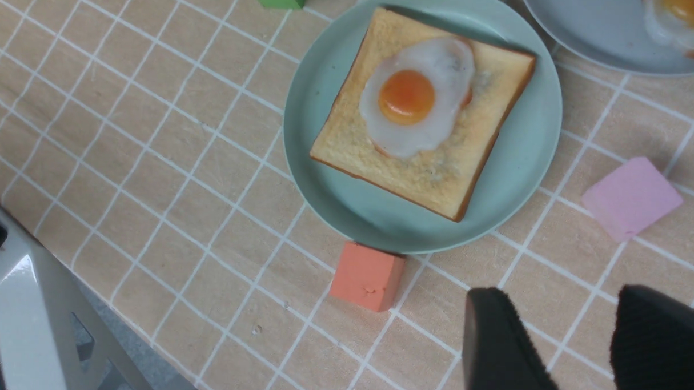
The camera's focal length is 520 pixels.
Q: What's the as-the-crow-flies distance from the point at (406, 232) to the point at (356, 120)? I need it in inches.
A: 3.3 inches
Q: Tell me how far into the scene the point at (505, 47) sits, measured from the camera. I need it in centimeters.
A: 35.4 centimeters
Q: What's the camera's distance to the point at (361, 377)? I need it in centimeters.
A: 34.5 centimeters
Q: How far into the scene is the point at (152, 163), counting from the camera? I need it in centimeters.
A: 42.1 centimeters
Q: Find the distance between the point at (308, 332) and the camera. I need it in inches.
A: 14.2 inches
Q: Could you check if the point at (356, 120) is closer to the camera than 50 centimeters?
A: Yep
